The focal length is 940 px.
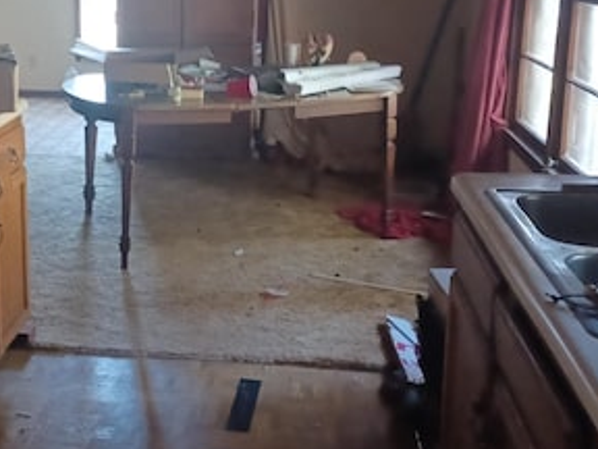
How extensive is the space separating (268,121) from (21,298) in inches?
119

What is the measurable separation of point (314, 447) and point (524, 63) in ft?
8.57

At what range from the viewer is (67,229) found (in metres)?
4.47

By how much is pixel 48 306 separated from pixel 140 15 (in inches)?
112

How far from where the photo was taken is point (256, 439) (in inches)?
108

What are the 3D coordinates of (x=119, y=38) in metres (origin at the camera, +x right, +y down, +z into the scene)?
(-1.17, -1.21, 5.94)

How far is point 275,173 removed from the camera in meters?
5.69

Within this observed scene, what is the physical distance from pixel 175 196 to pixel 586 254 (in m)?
3.64

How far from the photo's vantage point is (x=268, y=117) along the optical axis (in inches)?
233

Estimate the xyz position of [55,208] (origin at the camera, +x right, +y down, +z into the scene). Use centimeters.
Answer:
(-127, -8, 479)

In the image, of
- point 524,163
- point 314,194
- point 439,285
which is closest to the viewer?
point 439,285

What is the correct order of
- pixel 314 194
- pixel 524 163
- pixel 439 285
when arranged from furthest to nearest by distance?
pixel 314 194 → pixel 524 163 → pixel 439 285

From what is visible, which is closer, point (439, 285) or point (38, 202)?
point (439, 285)

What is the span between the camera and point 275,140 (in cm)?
589

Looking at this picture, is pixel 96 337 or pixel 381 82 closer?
pixel 96 337

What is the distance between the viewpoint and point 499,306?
1691mm

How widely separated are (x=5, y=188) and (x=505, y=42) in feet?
8.97

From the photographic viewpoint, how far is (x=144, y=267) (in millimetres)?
4035

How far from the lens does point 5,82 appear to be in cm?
293

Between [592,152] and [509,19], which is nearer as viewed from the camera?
[592,152]

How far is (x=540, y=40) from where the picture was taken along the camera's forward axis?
175 inches

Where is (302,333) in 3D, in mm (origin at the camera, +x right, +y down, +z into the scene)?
(4, 387, 3442)

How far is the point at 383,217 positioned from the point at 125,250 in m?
1.33
